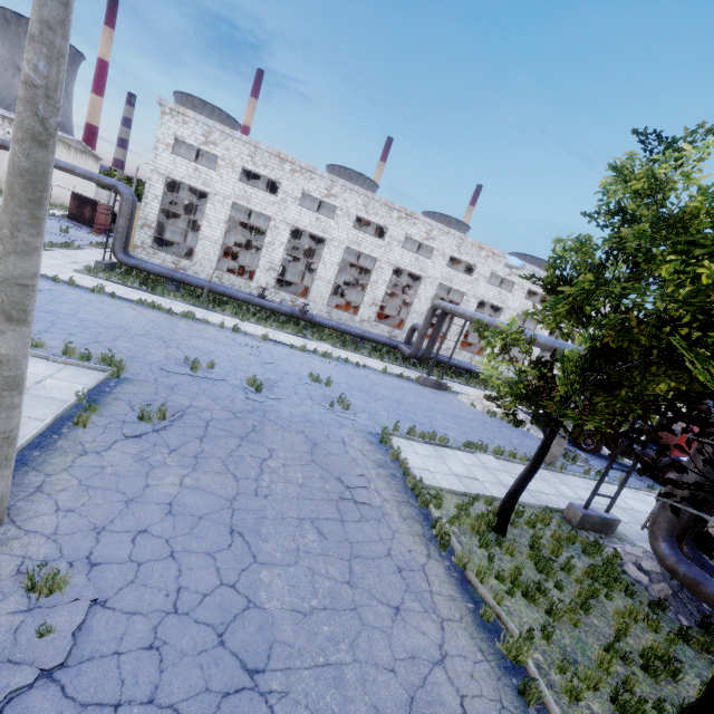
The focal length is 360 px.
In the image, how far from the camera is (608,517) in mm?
11602

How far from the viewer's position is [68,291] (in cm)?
1605

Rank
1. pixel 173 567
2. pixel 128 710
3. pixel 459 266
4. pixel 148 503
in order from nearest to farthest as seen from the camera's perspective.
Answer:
pixel 128 710
pixel 173 567
pixel 148 503
pixel 459 266

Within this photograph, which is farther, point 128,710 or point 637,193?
point 637,193

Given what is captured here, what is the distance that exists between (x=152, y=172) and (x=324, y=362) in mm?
18410

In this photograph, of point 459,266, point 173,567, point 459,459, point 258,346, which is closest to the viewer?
point 173,567

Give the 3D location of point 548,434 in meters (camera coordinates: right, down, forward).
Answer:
(4.72, 1.91, 8.81)

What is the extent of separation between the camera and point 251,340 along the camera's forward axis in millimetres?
18828

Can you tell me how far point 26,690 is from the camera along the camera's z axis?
3.67 metres

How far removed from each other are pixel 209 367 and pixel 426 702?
1139 centimetres

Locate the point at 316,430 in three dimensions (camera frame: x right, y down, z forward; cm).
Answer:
(-132, 237, 1158)

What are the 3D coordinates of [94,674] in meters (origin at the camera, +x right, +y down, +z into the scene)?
(-2.92, 3.53, 3.97)

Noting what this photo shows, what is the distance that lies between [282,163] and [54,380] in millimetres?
22750

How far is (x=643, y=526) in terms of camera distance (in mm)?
13094

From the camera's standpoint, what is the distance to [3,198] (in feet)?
13.0

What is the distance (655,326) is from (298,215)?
1020 inches

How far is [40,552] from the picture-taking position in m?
5.00

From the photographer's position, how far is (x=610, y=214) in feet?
27.8

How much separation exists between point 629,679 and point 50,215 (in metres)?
51.1

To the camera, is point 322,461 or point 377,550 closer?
point 377,550

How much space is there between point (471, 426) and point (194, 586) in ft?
49.4

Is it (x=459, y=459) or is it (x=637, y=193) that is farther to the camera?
(x=459, y=459)

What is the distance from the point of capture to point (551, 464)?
16.3m
